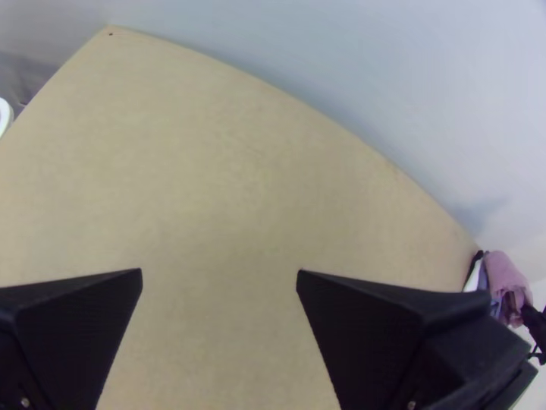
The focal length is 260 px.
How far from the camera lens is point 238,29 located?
1.108 ft

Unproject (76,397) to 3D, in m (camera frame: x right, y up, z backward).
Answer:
(-0.051, -0.055, -0.042)

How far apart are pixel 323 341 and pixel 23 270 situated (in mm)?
278

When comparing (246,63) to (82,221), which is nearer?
(82,221)

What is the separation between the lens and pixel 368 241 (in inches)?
15.43

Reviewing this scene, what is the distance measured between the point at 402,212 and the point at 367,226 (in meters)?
0.12

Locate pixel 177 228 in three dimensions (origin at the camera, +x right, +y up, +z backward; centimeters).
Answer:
(-10.1, -2.5, -26.3)

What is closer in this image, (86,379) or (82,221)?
(86,379)

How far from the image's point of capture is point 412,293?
6.4 centimetres

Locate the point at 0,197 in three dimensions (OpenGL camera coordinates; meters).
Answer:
(-0.295, 0.010, -0.169)

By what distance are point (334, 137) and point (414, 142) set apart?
7.93 inches

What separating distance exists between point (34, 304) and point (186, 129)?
30.4 cm

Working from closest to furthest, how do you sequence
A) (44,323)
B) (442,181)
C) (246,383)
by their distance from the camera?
(44,323) → (246,383) → (442,181)

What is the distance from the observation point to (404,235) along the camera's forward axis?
1.462ft

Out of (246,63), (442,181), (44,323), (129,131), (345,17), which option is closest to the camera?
(44,323)

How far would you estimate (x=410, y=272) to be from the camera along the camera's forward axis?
42.5cm

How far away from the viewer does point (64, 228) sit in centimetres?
20.4

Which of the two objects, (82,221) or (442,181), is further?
(442,181)

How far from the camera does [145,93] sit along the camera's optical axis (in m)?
0.30

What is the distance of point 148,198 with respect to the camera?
258 mm

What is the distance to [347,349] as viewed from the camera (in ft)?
0.24

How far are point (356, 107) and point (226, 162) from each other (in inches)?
10.99

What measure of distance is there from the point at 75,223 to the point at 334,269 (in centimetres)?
32.0
